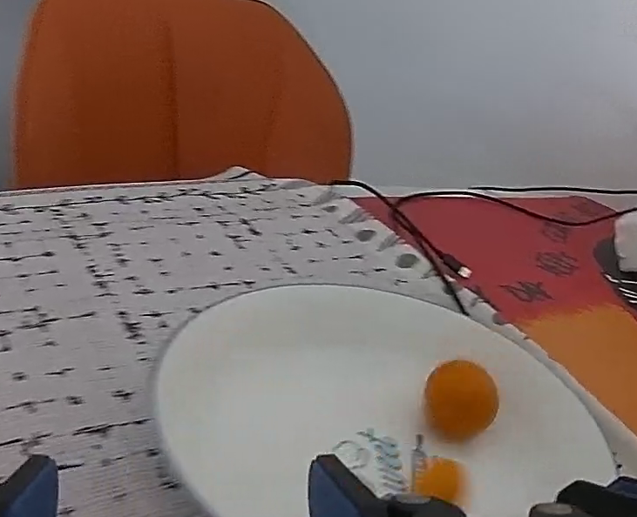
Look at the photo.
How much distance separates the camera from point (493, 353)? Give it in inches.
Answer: Roughly 13.1 in.
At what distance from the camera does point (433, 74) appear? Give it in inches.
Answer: I'd estimate 45.0 in.
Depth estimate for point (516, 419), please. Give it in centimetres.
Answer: Approximately 30.8 cm.
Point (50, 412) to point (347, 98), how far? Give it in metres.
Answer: My estimate is 1.167 m.
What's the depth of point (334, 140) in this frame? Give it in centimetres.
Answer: Somewhere near 88.4 cm.
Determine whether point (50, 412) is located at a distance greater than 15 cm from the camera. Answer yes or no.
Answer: yes
